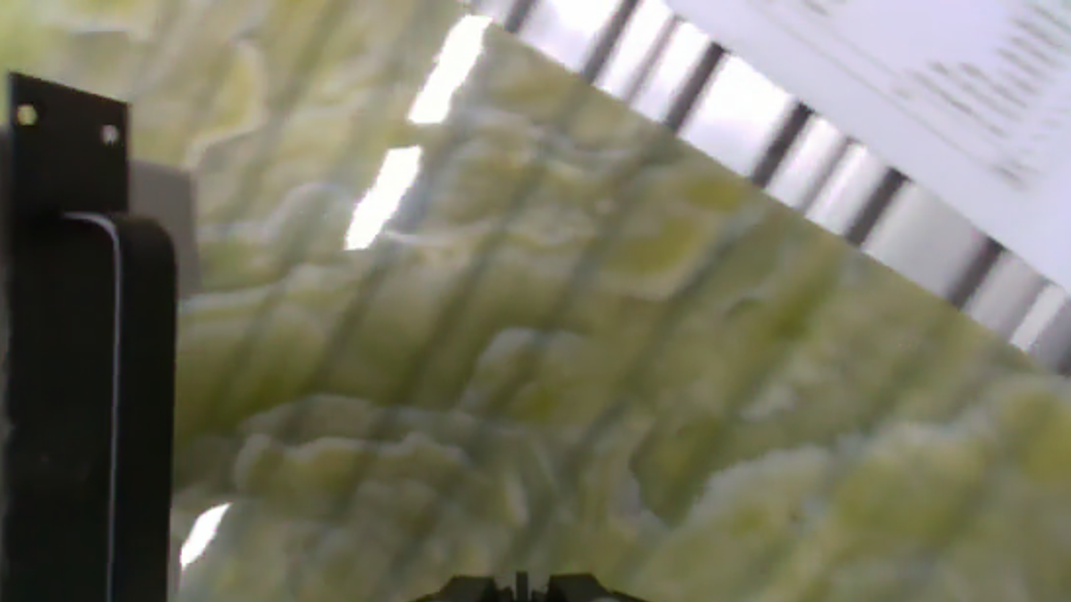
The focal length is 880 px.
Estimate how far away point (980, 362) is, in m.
0.301
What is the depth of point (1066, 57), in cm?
29.3
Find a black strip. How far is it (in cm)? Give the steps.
Position in the image: (870, 215)
Edge pixels: (850, 243), (899, 173)
Apparent span = √((899 - 850)² + (243 - 173)²) = 85 px
Real span ≈ 2.9 cm
Depth = focal length · real span / apparent span = 880 · 2.9 / 85 = 30.0 cm
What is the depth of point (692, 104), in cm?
33.6
